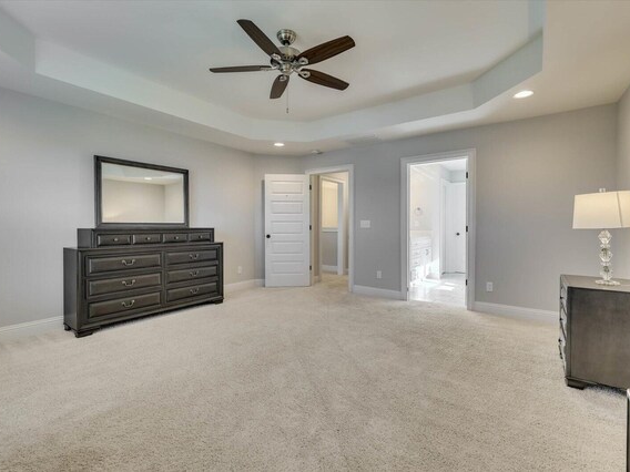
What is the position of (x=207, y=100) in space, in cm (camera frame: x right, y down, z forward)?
(-140, -178, 399)

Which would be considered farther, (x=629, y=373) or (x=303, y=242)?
(x=303, y=242)

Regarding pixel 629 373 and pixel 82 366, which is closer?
pixel 629 373

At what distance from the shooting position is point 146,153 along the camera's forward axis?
13.5 ft

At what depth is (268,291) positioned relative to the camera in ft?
17.0

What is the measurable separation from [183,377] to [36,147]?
2.92 meters

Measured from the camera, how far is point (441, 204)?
7312 mm

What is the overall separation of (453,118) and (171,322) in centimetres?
413

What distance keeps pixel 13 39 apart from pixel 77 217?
1733 mm

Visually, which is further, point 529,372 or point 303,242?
point 303,242

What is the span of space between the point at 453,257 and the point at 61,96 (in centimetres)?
781

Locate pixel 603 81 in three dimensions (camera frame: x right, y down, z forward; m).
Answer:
(2.61, -1.40, 2.68)

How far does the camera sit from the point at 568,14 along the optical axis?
1.83 m

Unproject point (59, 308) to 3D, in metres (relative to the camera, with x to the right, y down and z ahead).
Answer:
(-2.81, 0.80, 3.38)

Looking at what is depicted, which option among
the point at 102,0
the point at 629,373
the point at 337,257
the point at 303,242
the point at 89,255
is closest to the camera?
the point at 629,373

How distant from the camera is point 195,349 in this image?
274 centimetres

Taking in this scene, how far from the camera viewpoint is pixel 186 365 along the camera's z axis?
2.43 meters

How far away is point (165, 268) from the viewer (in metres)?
3.78

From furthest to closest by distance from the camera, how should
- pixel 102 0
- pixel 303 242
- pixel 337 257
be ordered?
1. pixel 337 257
2. pixel 303 242
3. pixel 102 0

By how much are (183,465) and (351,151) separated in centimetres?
467

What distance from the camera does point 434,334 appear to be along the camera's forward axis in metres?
3.12

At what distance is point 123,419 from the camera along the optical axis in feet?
5.74

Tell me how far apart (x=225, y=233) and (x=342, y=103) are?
280 centimetres
